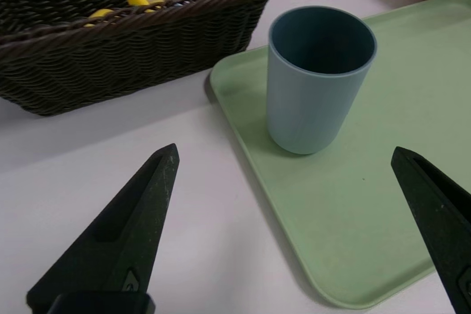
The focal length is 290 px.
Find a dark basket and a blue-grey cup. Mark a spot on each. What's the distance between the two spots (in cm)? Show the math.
Dark basket: at (58, 65), depth: about 22.6 cm
Blue-grey cup: at (322, 48), depth: about 23.1 cm
Offset across the image: about 21.1 cm
Depth offset = 23.1 - 22.6 = 0.5 cm
Straight-line distance = sqrt(offset across the image^2 + depth offset^2) = sqrt(21.1^2 + 0.5^2) = 21.1 cm
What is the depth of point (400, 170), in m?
0.118
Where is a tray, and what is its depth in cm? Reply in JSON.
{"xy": [451, 99], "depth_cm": 30.9}
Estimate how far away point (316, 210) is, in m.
0.242
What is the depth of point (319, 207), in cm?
24.3
